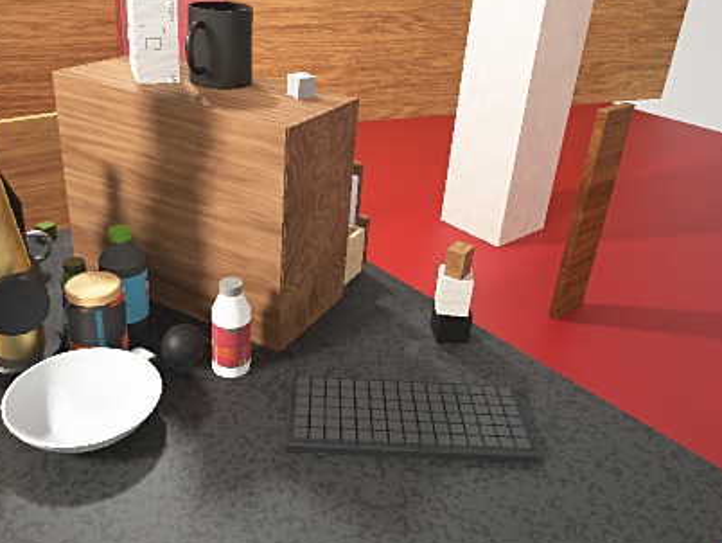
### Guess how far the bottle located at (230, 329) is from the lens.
about 882 mm

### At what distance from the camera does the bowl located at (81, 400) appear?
about 848 mm

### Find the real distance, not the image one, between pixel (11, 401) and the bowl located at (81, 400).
about 84 mm

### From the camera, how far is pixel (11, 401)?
about 790 mm

